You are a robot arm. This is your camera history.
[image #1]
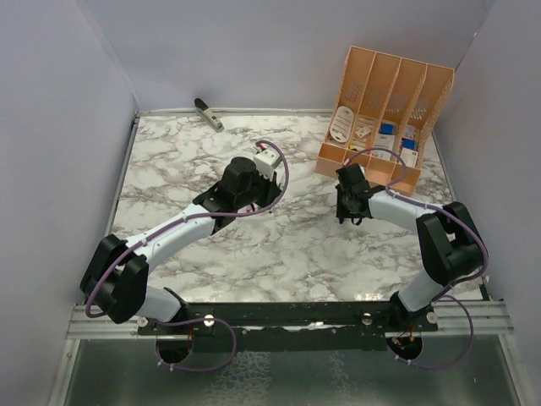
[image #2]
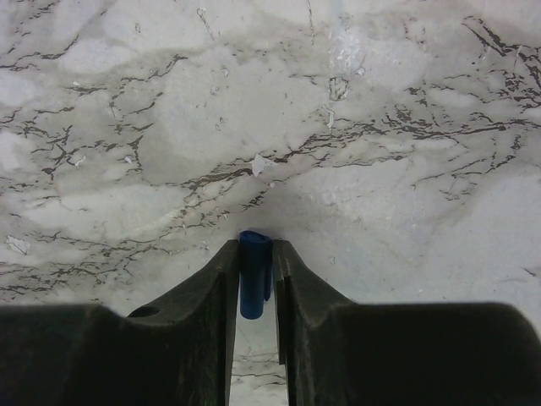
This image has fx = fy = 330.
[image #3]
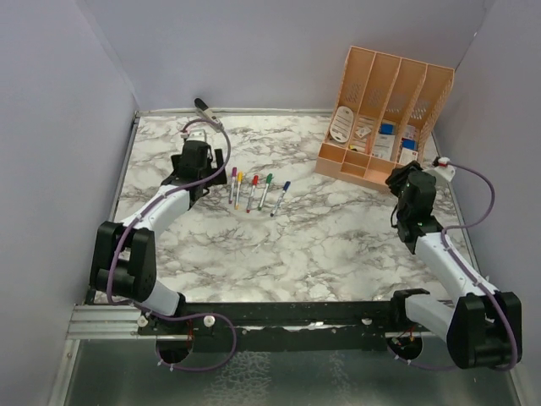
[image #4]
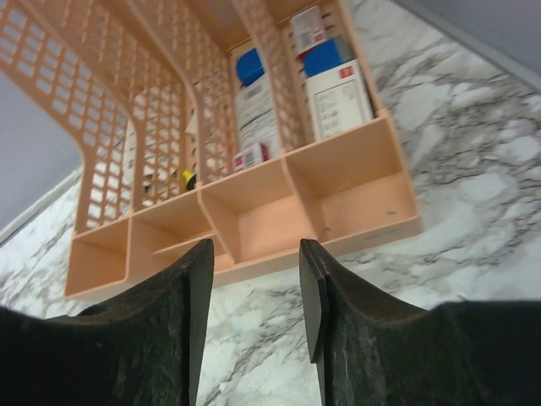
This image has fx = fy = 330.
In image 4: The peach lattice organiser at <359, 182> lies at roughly 12 inches from the camera.
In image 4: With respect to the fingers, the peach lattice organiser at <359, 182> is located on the right.
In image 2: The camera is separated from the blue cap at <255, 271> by 6 inches.
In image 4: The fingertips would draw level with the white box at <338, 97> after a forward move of 8 inches.
